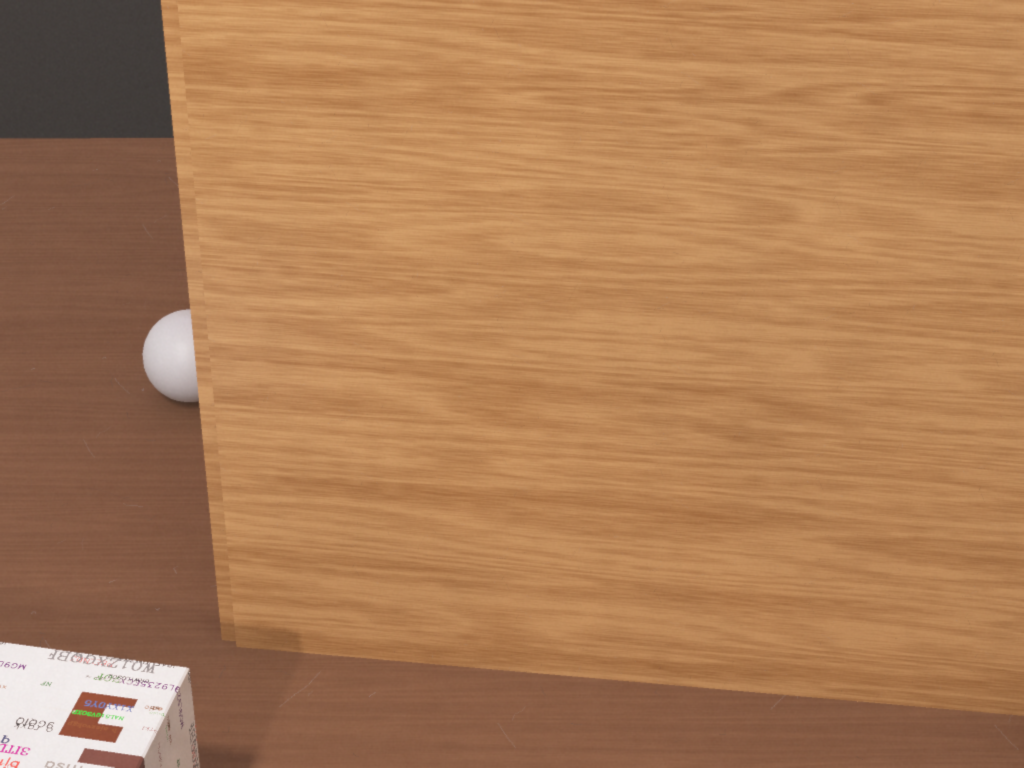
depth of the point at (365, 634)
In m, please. Approximately 1.065 meters.
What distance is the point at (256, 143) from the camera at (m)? Approximately 0.946 meters.
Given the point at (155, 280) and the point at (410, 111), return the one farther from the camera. The point at (155, 280).
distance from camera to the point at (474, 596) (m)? Approximately 1.046 meters.
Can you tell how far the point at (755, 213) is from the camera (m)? Approximately 0.931 meters.
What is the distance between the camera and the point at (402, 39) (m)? Approximately 0.914 meters.
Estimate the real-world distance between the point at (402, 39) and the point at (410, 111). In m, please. Approximately 0.028 meters.
